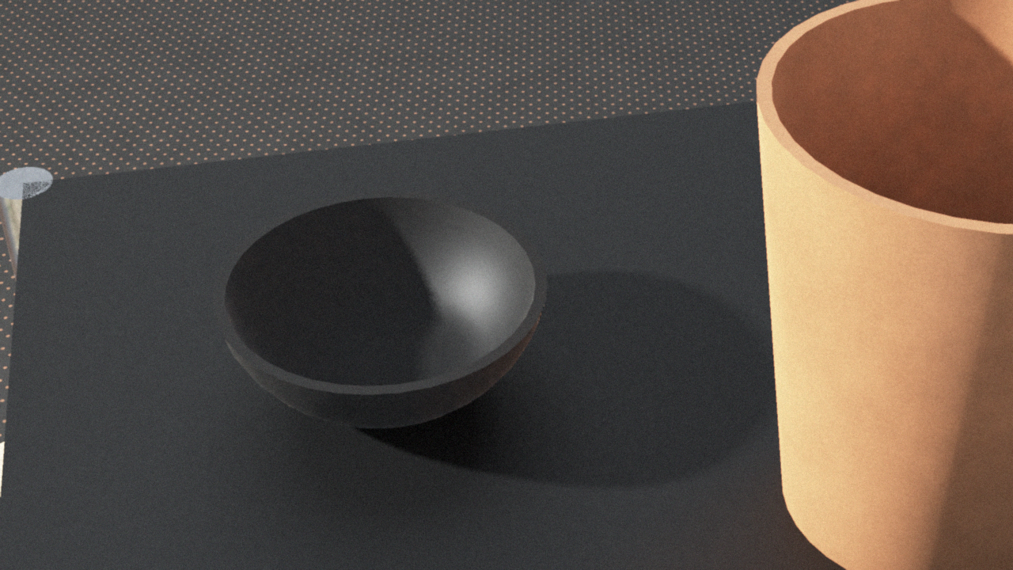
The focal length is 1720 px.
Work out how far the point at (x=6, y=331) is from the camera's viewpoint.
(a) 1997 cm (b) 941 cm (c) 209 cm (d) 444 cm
(c)

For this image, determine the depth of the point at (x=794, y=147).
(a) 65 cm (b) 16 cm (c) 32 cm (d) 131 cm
(c)

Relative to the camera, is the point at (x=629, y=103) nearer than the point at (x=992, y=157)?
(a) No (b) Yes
(a)

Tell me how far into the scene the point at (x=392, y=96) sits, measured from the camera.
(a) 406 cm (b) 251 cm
(b)

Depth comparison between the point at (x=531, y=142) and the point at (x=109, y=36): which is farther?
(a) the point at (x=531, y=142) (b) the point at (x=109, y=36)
(b)

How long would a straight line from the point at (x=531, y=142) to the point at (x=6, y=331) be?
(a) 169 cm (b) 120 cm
(a)

